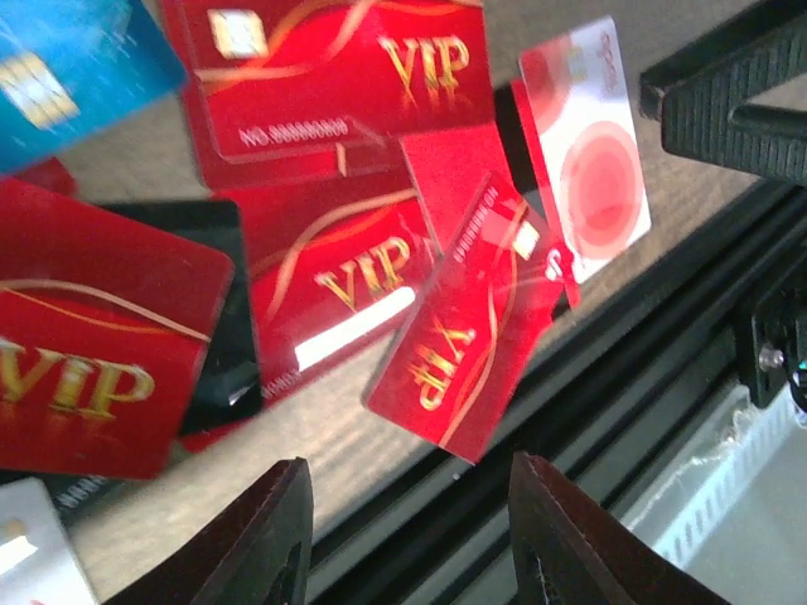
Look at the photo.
Would the red VIP card at (110,301) need a longer hook than the red circle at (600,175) to pull it in to the camera?
Answer:
no
Which direction, right or left from the camera's perspective, does the red VIP card at (110,301) travel if someone pushes it directly away from the red circle?
Answer:
left
From the camera's view, which way should the gripper move to get away from the red circle: left or right?
Answer:
left
To grab the red VIP card at (110,301), should the operator jog the gripper to the left or right, as seen in the camera image?
Answer:
left
Viewed upside down, would the red VIP card at (110,301) look higher in the photo than the red circle?
Answer:
yes
Subtracting the camera distance of the red VIP card at (110,301) from that of the red circle, is the result negative or positive?
Answer:
positive
